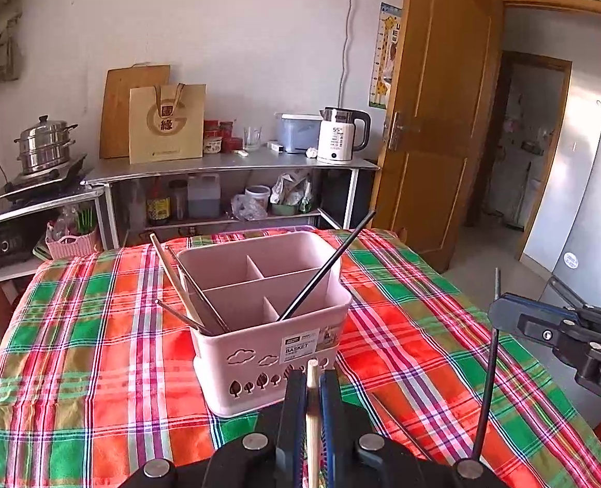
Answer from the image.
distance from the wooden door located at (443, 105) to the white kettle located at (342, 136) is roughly 2ft
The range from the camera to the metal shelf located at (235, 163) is 4ft.
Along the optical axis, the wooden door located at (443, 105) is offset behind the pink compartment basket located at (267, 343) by 4ft.
